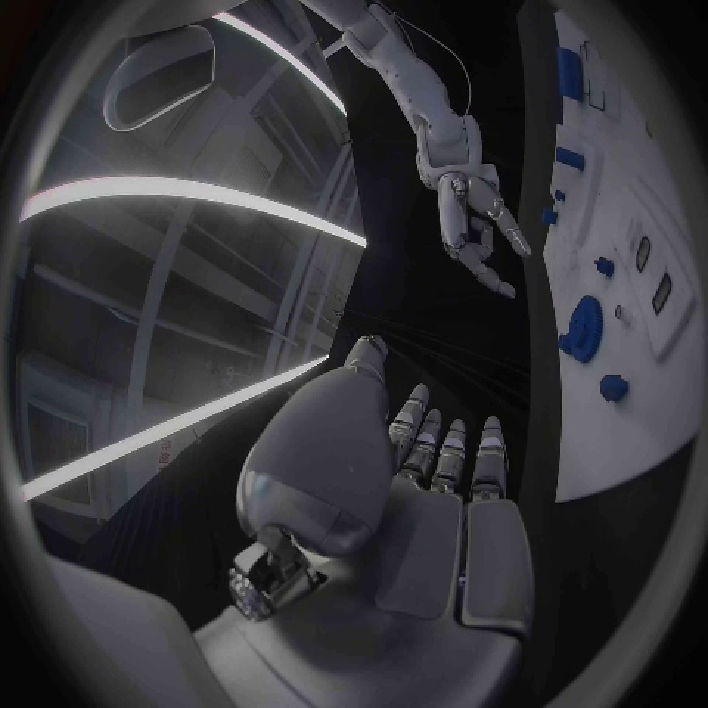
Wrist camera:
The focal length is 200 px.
Depth to the point at <264, 236>, please.
A. 3.48 meters
B. 6.02 meters
C. 1.16 meters
D. 2.01 meters
Answer: D.
Range to the point at <291, 266>?
A. 17.28 meters
B. 4.51 meters
C. 2.31 meters
D. 8.83 meters
Answer: C.
depth from camera for the point at <384, 255>
A. 3.02 meters
B. 1.47 meters
C. 0.71 meters
Answer: B.
Roughly how far is the point at <236, 328> from the point at <257, 261> in the actual scene?
A. 0.64 meters
B. 1.49 meters
C. 0.98 meters
D. 0.42 meters
Answer: A.
Estimate depth: the point at <236, 328>.
A. 1.94 meters
B. 3.99 meters
Answer: A.
Estimate the distance from the camera to the point at <257, 261>.
A. 2.00 meters
B. 1.28 meters
C. 0.82 meters
Answer: A.
Answer this for the image: the point at <406, 205> closer to the camera than the point at <193, 219>?
A. No
B. Yes
Answer: B.
What distance is there between the point at <264, 236> and the point at <406, 205>?
A. 0.95 meters
B. 1.65 meters
Answer: B.
